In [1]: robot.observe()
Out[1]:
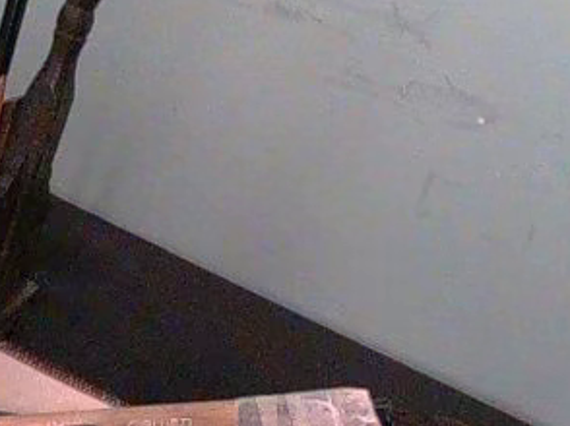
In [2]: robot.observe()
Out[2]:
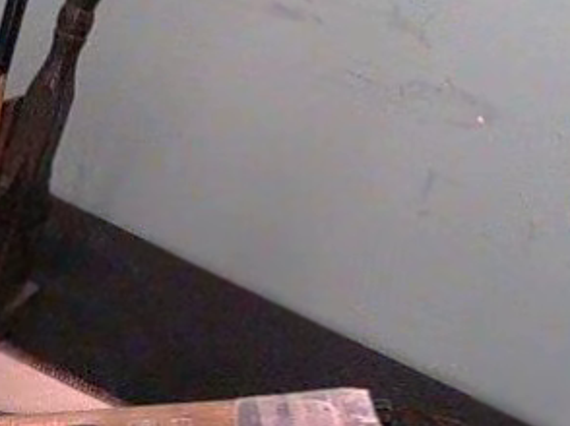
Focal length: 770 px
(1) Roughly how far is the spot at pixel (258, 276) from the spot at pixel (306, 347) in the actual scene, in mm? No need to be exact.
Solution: ~60 millimeters
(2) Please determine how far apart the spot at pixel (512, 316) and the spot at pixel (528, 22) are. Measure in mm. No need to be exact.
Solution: ~170 millimeters
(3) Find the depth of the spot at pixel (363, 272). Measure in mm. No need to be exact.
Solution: ~470 millimeters
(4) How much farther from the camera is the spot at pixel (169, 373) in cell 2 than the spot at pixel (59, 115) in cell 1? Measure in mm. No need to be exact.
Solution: 104 millimeters
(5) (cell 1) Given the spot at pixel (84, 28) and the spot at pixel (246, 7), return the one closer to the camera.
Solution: the spot at pixel (84, 28)
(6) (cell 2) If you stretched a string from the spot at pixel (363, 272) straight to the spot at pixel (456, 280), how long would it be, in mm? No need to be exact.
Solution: ~54 millimeters
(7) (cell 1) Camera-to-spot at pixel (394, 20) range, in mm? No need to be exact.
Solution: ~416 millimeters
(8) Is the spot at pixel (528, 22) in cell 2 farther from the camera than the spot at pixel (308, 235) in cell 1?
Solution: no
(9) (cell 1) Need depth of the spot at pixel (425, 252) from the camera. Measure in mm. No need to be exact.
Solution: ~459 millimeters
